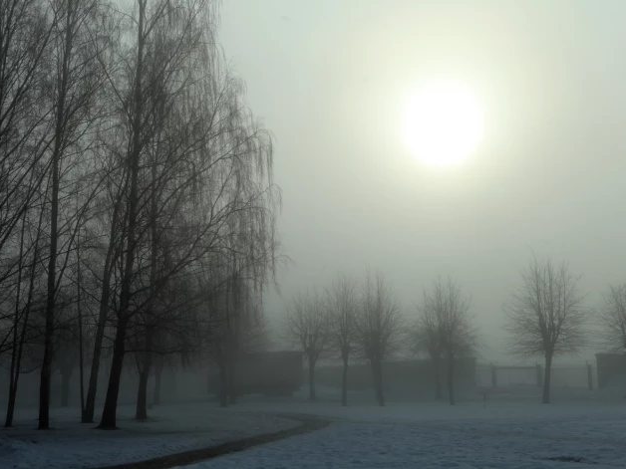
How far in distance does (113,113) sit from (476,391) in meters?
52.4

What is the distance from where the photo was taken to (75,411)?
40318 mm

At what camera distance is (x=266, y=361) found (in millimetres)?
61287

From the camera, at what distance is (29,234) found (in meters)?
22.0

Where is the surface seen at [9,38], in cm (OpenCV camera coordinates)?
(-802, -518, 1742)

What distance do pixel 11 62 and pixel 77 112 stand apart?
3284 mm

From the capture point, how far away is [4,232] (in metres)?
17.6

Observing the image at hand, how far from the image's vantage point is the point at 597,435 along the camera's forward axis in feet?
63.9

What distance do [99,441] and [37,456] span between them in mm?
3474

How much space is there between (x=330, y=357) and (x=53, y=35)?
44.2 meters

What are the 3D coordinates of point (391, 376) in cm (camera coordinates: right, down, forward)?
(811, 1479, 6868)

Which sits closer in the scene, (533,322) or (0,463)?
(0,463)

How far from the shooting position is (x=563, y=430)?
2160 cm

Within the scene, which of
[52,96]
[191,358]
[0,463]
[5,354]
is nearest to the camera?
[0,463]

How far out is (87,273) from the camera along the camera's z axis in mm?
24528

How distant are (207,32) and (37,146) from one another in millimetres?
7648

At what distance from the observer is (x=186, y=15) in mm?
22771

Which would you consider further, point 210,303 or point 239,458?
point 210,303

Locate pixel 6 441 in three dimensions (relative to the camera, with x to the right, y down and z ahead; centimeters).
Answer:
(-724, 490, 1559)

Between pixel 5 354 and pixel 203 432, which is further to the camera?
pixel 5 354

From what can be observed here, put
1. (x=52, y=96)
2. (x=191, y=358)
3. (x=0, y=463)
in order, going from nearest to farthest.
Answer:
1. (x=0, y=463)
2. (x=52, y=96)
3. (x=191, y=358)

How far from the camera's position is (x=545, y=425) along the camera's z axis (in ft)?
78.1

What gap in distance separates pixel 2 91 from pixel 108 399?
10.3m
